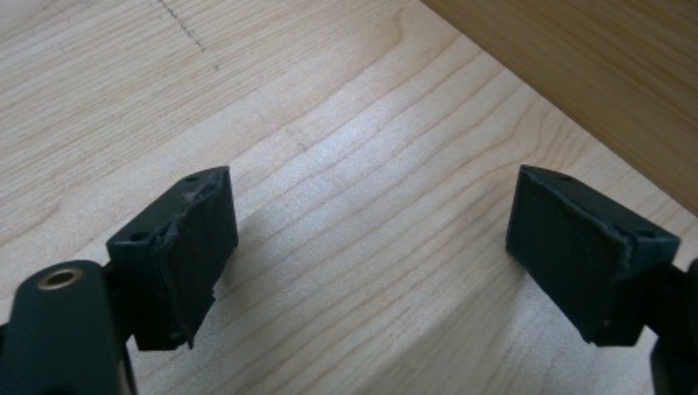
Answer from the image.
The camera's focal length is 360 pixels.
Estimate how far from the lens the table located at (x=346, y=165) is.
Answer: 110 mm
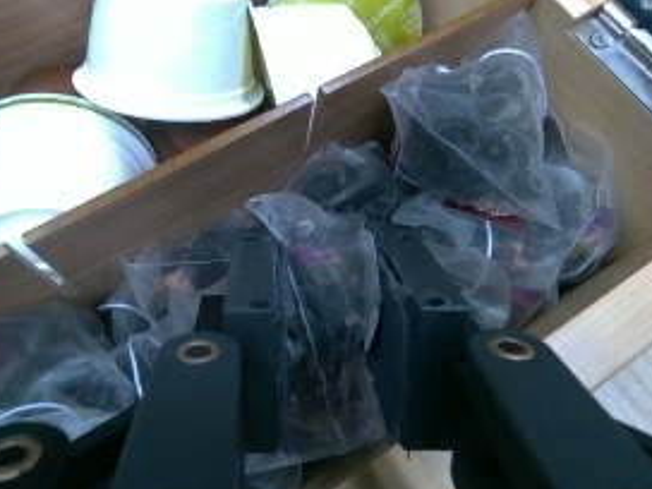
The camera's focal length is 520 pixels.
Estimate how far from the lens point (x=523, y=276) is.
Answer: 127 mm
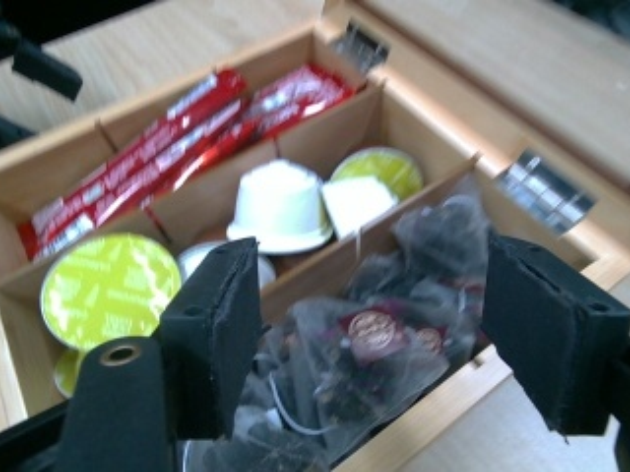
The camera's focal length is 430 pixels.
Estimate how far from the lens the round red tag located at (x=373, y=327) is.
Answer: 158 mm
